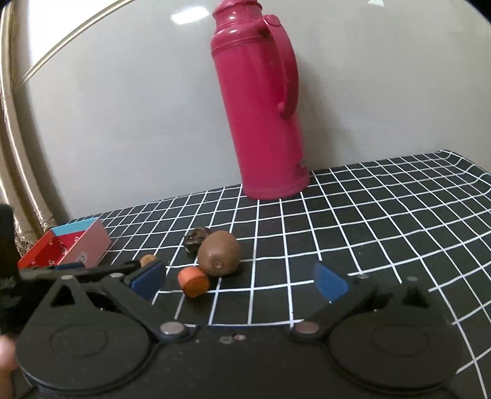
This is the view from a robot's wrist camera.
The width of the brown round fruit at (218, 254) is 4.7 cm.
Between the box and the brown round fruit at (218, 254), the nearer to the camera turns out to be the brown round fruit.
